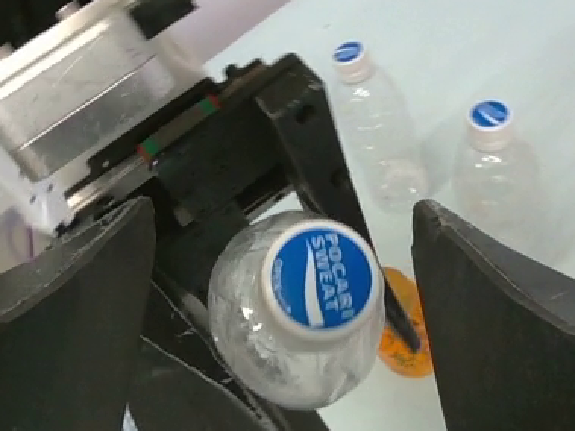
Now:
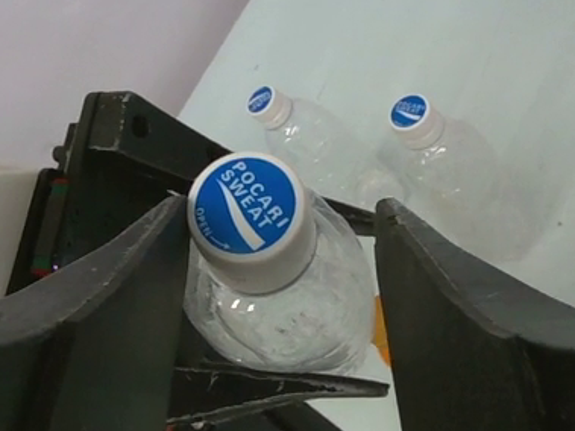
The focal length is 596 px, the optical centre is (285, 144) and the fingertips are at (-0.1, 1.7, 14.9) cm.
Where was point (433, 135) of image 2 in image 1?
[499, 145]
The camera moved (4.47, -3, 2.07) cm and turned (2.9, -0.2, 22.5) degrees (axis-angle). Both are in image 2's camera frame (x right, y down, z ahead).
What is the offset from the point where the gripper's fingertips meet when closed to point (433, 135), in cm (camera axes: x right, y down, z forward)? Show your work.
In image 1: (499, 145)
Lens distortion: small
Without the rotation = (499, 145) rotated by (-2.9, 0.2, -22.5) degrees = (491, 92)
Disparity in x = 491 − 433 = 58 px
Pixels from centre = 491 − 285 = 206 px
Depth = (focal length × move right − pixels from centre × move ahead) / disparity = (596 × 4.47 − 206 × 2.07) / 58 = (2664.12 − 426.42) / 58 = 2237.7 / 58 = 38.6 cm
Right of the camera = (x − centre x) × depth / focal length = (433 − 285) × 38.6 / 596 = 9.6 cm
Down from the camera = (y − centre y) × depth / focal length = (135 − 144) × 38.6 / 596 = -0.6 cm
Offset = (right, down, depth) − fingertips = (9.6, -0.6, 38.6) − (-0.1, 1.7, 14.9) = (9.7, -2.3, 23.7) cm
Would closing now pinch that exact spot? no
